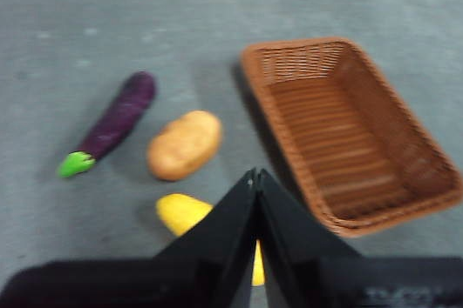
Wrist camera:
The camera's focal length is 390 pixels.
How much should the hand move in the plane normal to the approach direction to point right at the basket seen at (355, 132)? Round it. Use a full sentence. To line the gripper up with the basket seen at (355, 132) in its own frame, it should move 14 cm right and 16 cm down.
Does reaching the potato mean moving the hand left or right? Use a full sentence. Aligning the TCP with the potato requires a shift to the left.
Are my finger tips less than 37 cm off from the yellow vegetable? yes
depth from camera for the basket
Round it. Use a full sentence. The estimated depth of the basket from the camera is 56 cm.
